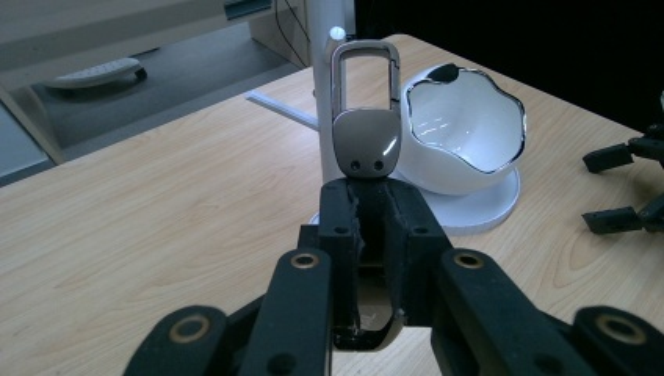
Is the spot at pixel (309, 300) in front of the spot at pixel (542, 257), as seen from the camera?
Yes.
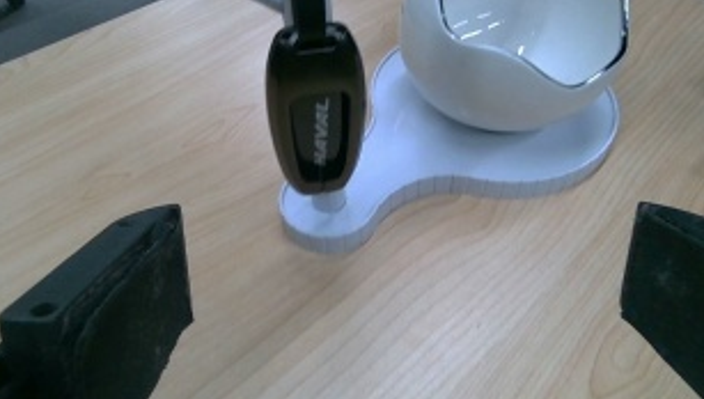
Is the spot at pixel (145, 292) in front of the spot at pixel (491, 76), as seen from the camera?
Yes.
